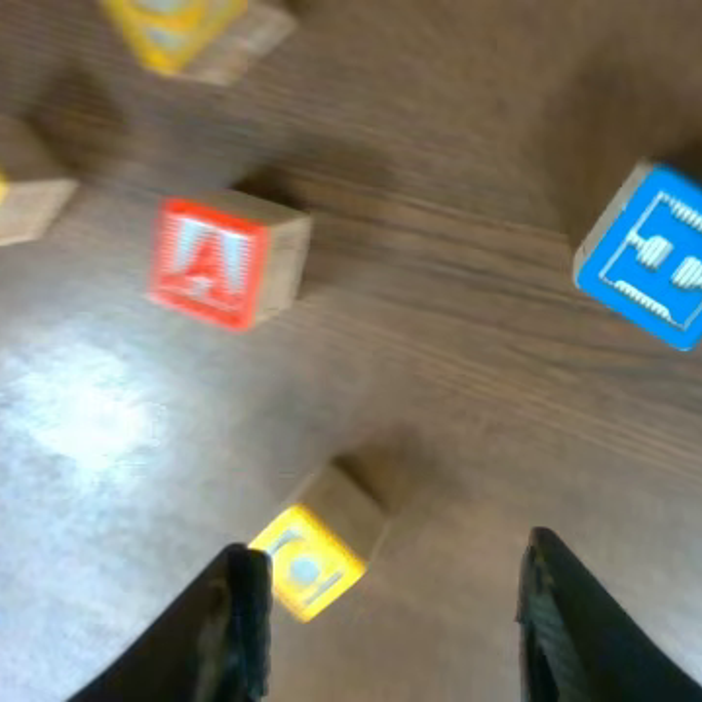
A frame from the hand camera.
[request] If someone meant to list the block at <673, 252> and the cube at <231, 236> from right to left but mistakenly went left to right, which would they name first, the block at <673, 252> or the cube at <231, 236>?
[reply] the cube
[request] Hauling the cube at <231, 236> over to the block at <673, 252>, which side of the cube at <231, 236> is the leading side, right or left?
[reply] right
